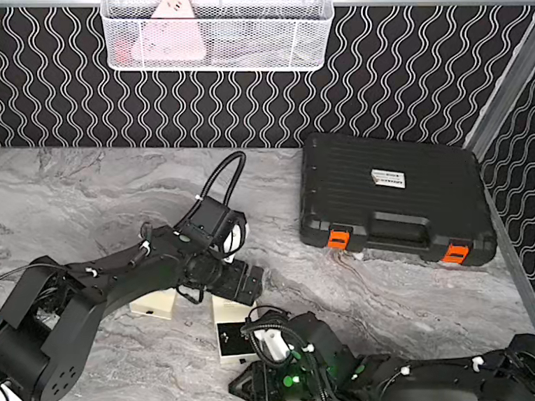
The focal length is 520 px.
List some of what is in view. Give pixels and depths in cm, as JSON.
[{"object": "pink triangular card", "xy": [175, 34], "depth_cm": 87.8}, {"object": "black plastic tool case", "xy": [357, 194], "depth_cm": 106.5}]
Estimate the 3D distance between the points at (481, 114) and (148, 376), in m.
0.935
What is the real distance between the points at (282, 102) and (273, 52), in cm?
27.2
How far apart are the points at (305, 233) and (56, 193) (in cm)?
54.6
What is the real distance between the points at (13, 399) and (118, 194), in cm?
64.9
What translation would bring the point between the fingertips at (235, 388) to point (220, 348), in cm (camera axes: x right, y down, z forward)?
-2.3, -5.7, 2.9
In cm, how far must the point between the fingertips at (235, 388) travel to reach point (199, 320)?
14.4
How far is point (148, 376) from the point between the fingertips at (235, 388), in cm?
15.0
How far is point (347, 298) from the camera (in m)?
0.992
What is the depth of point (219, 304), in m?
0.944
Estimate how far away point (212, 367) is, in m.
0.903
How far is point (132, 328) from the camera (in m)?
0.952
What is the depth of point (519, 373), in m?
0.511
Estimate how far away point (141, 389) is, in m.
0.886
